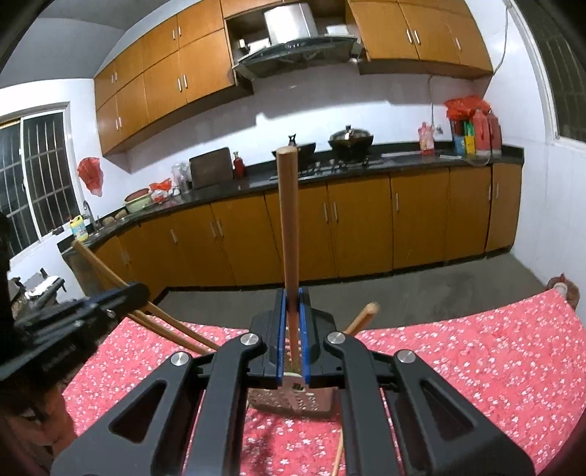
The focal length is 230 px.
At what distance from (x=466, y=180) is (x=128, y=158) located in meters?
3.18

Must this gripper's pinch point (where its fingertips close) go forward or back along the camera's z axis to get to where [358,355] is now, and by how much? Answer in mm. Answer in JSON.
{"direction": "back", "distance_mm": 59}

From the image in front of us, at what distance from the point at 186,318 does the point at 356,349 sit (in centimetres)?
173.4

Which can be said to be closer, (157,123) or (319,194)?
(319,194)

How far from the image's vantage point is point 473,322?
1.037 ft

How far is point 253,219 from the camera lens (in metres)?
1.43

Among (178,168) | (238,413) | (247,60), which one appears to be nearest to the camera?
(238,413)

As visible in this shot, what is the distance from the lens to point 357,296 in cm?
140.0

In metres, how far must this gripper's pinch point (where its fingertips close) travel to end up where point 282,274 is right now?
1.47

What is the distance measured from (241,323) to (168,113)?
1.67 metres

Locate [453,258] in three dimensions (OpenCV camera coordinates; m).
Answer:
(1.177, 0.153, 1.344)

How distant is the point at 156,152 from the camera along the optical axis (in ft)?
6.29

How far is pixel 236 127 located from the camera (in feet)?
5.70

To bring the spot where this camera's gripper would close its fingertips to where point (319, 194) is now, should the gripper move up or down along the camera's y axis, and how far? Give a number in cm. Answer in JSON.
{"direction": "up", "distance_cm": 28.8}

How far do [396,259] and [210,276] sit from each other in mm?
1388

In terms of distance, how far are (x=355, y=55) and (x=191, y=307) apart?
7.699ft

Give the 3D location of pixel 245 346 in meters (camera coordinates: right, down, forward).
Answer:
(-0.017, 0.039, 0.074)

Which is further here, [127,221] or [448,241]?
[127,221]

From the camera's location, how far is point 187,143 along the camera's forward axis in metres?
1.85

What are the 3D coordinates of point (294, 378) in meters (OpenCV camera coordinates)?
(0.002, 0.141, 0.196)

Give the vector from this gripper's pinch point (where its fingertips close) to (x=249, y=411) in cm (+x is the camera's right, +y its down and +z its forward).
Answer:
(-6.8, 23.6, 14.3)

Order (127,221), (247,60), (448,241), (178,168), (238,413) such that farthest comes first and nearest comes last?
(178,168), (127,221), (448,241), (247,60), (238,413)

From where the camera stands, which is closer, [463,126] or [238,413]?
[238,413]

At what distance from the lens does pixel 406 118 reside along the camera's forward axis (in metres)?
1.49

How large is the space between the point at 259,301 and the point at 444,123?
6.934 feet

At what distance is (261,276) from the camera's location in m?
1.62

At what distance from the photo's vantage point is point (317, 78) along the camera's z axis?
1.48 metres
